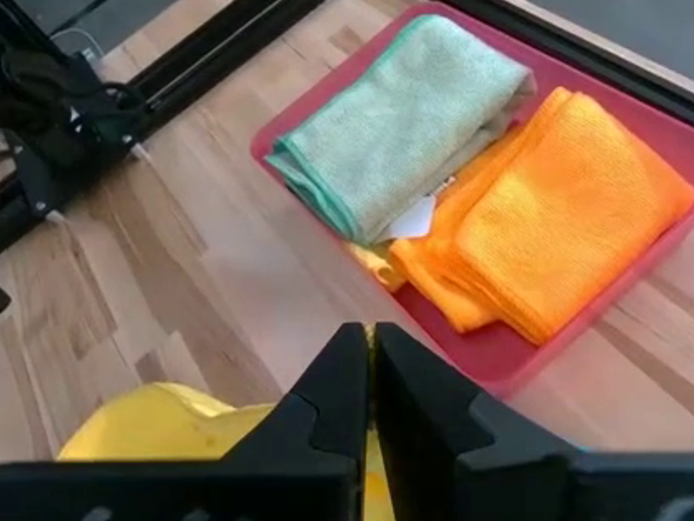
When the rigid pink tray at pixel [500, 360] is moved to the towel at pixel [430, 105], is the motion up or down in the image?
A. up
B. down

A

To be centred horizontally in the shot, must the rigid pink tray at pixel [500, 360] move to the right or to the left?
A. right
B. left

B

